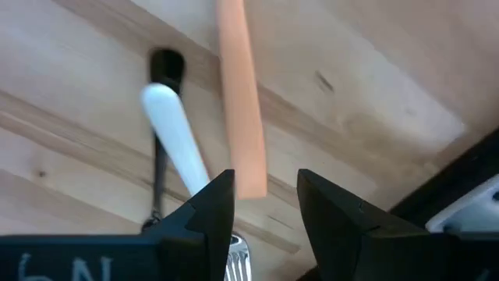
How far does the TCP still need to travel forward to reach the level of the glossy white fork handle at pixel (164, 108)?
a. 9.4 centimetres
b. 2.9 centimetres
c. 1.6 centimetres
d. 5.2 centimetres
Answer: b
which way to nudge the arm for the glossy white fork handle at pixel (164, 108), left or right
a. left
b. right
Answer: a
